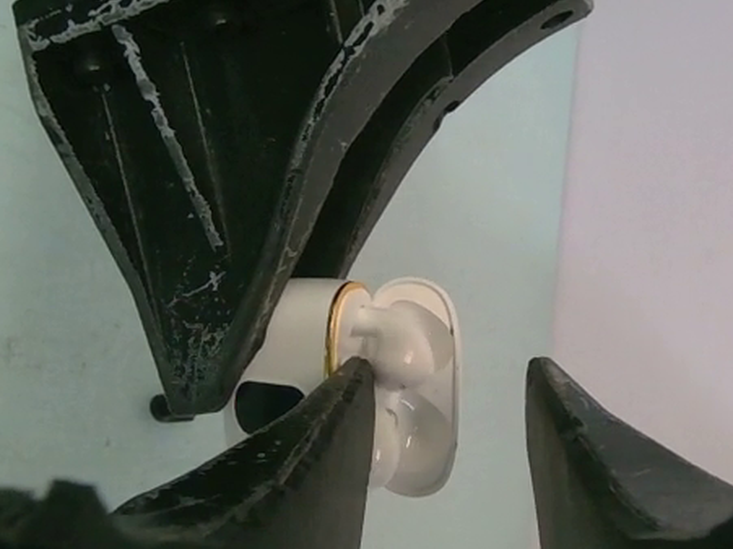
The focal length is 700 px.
**Depth-wise, which is further back, the spot at (446, 202) or the spot at (291, 41)?**
spot at (446, 202)

**Depth-wise, which is further back, the spot at (720, 531) or the spot at (582, 83)?**
spot at (582, 83)

**Depth-wise, which is further back, the spot at (70, 213) or the spot at (277, 221)?**
spot at (70, 213)

